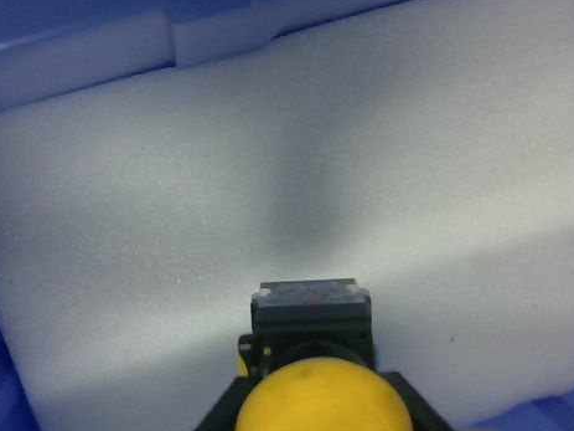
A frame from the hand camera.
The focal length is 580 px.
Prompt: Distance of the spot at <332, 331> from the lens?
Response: approximately 16.5 cm

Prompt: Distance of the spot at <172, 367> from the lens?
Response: approximately 22.4 cm

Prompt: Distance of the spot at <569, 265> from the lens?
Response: approximately 24.2 cm

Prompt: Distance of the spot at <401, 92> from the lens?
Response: approximately 21.7 cm

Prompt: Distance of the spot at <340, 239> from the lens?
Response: approximately 22.5 cm

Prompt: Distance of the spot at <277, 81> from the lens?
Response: approximately 20.9 cm

